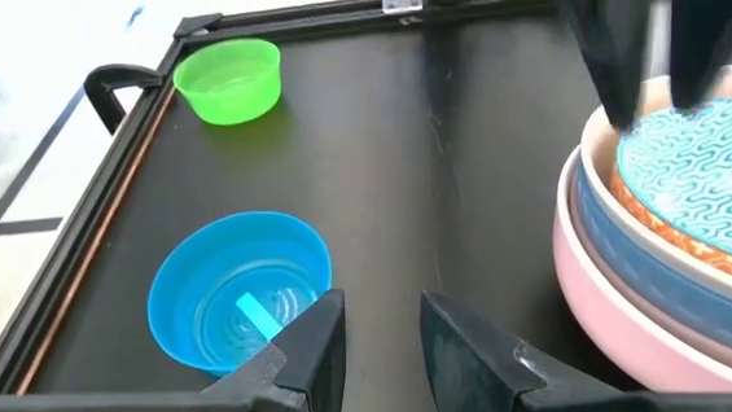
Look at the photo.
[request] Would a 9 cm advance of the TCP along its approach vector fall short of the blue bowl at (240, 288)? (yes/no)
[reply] yes
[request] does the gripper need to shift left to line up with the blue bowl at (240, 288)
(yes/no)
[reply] yes
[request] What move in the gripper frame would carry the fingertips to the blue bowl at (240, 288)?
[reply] left by 8.6 cm / down by 8.3 cm / forward by 17.7 cm
